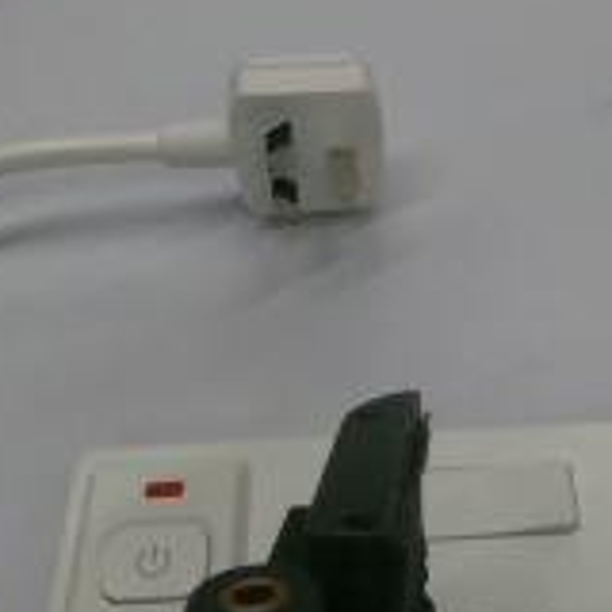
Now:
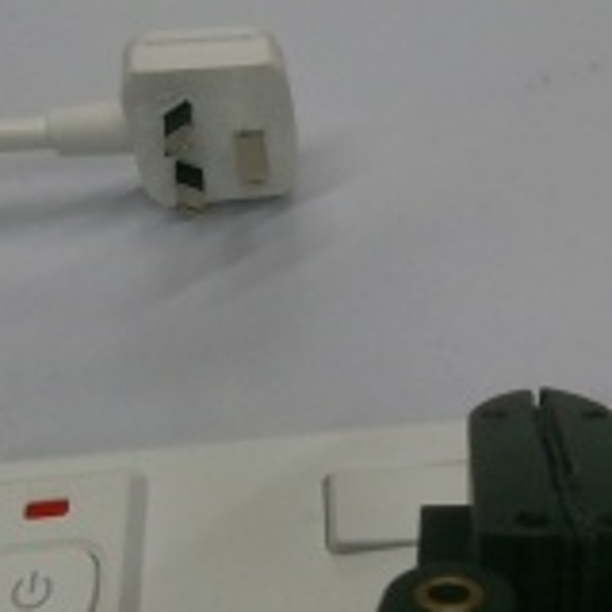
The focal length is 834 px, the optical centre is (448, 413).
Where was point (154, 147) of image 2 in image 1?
[256, 163]
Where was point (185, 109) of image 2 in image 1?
[285, 128]
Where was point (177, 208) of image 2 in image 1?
[272, 218]
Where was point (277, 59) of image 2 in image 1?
[370, 85]
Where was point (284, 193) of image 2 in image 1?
[371, 205]
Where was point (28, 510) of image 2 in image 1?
[148, 490]
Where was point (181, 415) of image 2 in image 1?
[273, 409]
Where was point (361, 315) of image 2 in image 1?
[437, 323]
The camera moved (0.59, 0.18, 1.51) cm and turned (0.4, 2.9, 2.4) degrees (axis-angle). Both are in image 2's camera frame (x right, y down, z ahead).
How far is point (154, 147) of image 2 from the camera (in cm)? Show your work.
Same point in image 1: (256, 163)
Lens distortion: small
Without the rotation = (256, 163) rotated by (-0.4, -2.9, -2.4) degrees = (201, 175)
Shift in x = 201 - 154 = 47 px
Pixels from centre = 201 - 448 = -247 px
Depth = (focal length * move right - pixels from centre * move ahead) / shift = (834 * 0.59 - (-247) * 1.51) / 47 = (492.06 - (-372.97)) / 47 = 865.03 / 47 = 18.4 cm
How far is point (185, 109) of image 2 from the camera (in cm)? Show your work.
Same point in image 1: (285, 128)
Lens distortion: small
Without the rotation = (285, 128) rotated by (-0.4, -2.9, -2.4) degrees = (229, 139)
Shift in x = 229 - 185 = 44 px
Pixels from centre = 229 - 448 = -219 px
Depth = (focal length * move right - pixels from centre * move ahead) / shift = (834 * 0.59 - (-219) * 1.51) / 44 = (492.06 - (-330.69)) / 44 = 822.75 / 44 = 18.7 cm
